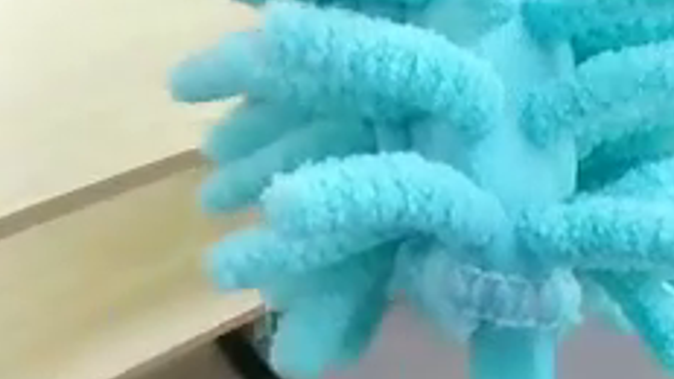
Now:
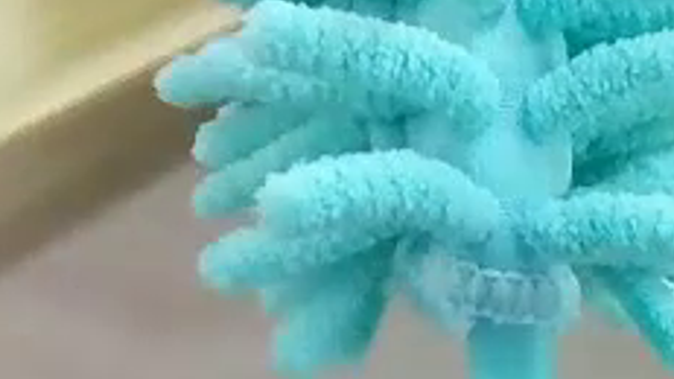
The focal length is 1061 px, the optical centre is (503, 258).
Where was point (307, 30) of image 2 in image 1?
moved
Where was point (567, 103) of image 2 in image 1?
moved
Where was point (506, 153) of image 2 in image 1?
moved
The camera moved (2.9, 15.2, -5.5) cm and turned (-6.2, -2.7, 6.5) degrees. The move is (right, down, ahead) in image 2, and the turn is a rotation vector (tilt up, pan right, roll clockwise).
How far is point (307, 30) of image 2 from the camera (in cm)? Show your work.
Same point in image 1: it moved, so can't triangulate
Depth by eye ≈ 10.5 cm
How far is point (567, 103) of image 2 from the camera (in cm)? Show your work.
Same point in image 1: it moved, so can't triangulate
Depth by eye ≈ 11.2 cm
